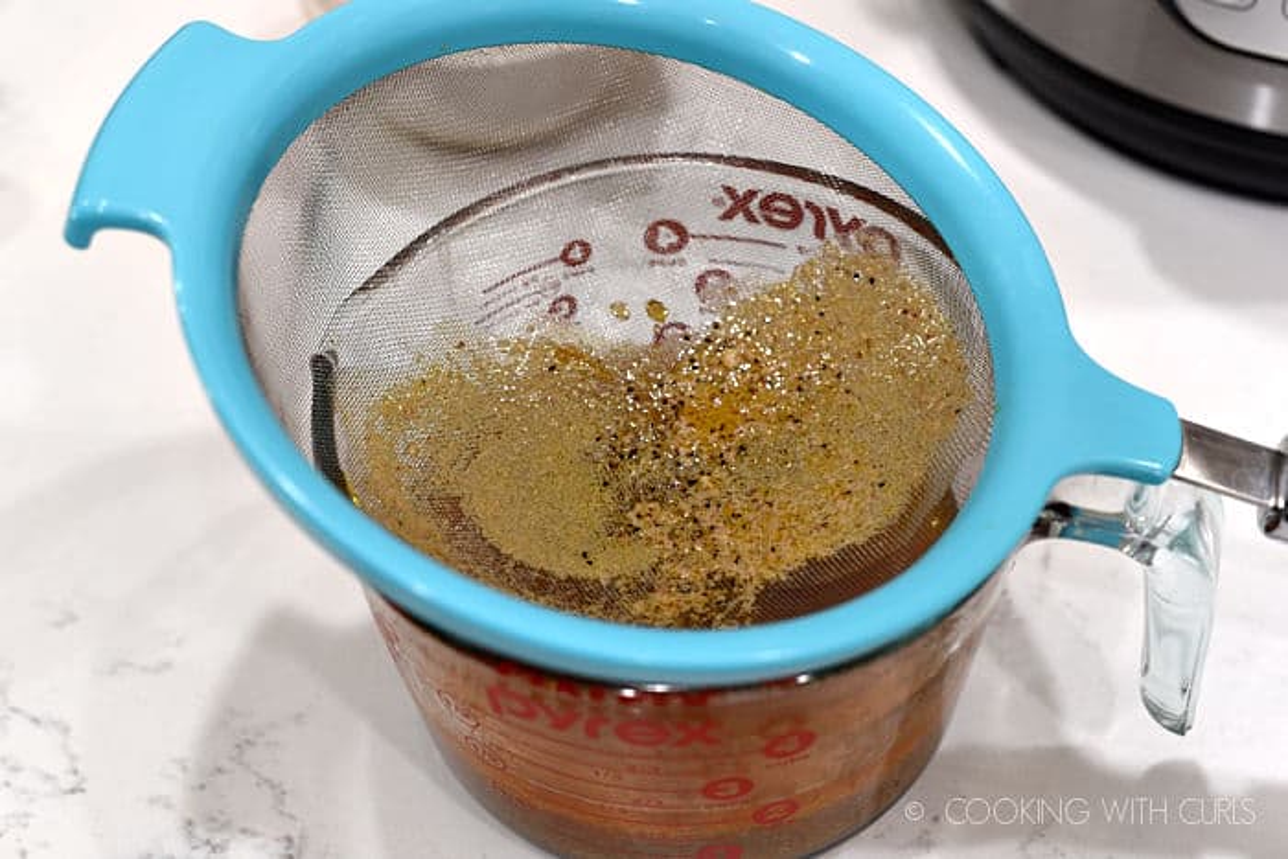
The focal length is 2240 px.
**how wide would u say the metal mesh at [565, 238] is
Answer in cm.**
Around 16.2cm.

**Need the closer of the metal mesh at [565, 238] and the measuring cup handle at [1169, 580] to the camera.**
The measuring cup handle.

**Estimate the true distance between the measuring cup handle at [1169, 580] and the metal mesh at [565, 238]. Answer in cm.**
Around 16.3cm.

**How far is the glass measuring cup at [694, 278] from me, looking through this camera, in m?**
Around 0.523m.

